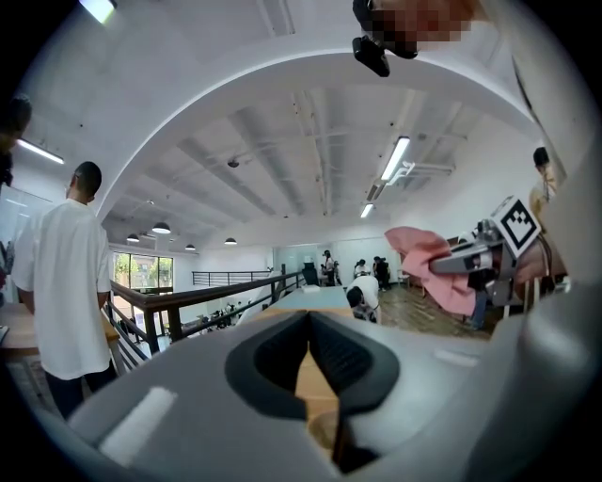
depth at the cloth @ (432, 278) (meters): 0.18
